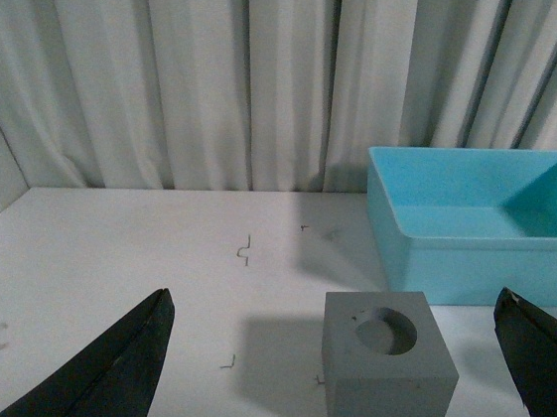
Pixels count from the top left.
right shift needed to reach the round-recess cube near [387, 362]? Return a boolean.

True

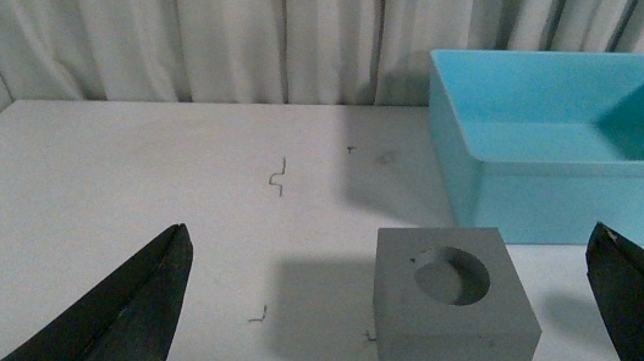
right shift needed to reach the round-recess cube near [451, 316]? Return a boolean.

True

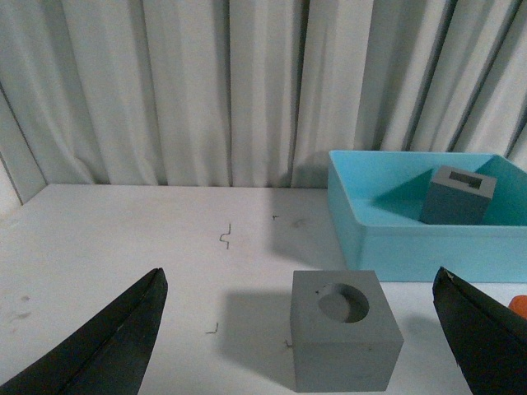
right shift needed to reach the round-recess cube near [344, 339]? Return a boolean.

True

